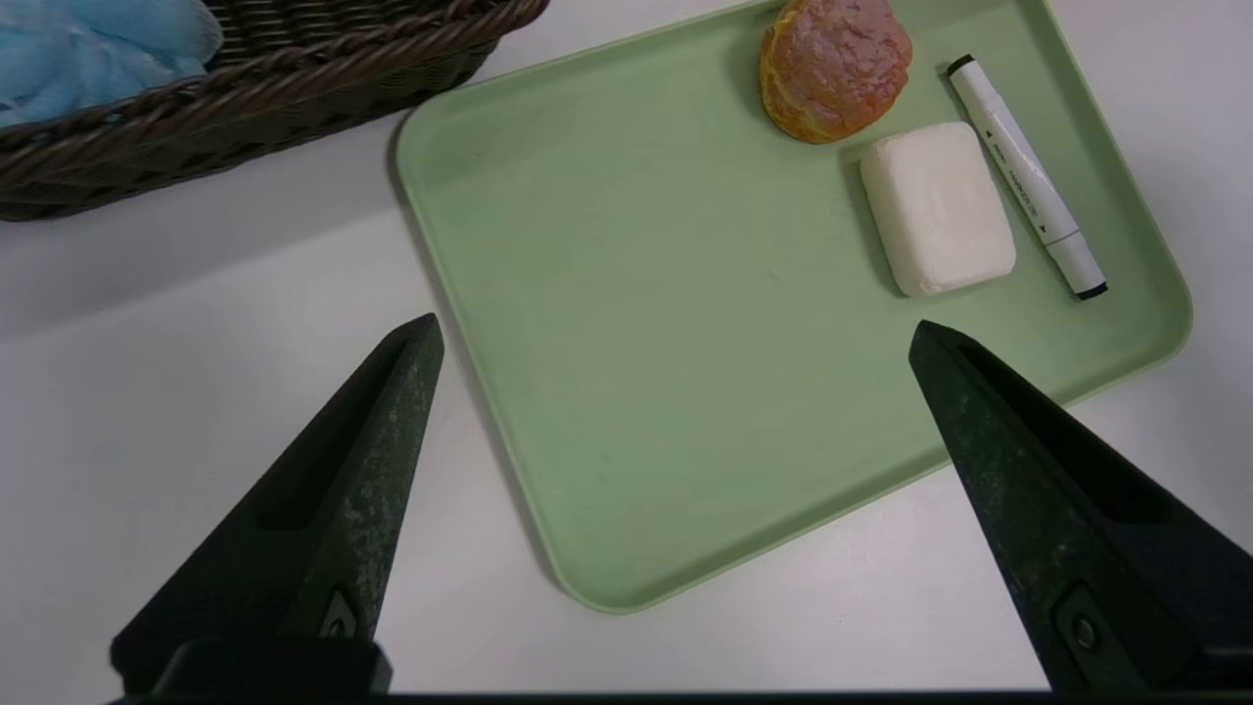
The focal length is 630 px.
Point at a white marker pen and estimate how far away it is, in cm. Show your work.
Pixel: (1002, 135)
Edge pixels: (956, 60), (1096, 295)
Size in the image = √((1096 − 956)² + (295 − 60)²) = 274 px
Physical size ≈ 15.1 cm
Depth = focal length × physical size / size in the image = 630 × 15.1 / 274 = 34.7 cm
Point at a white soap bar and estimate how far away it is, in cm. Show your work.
Pixel: (946, 233)
Edge pixels: (913, 131), (963, 286)
Size in the image = √((963 − 913)² + (286 − 131)²) = 163 px
Physical size ≈ 8.4 cm
Depth = focal length × physical size / size in the image = 630 × 8.4 / 163 = 32.5 cm
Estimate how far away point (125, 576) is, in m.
0.28
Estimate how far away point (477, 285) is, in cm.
31.4
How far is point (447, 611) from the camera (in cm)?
29.2
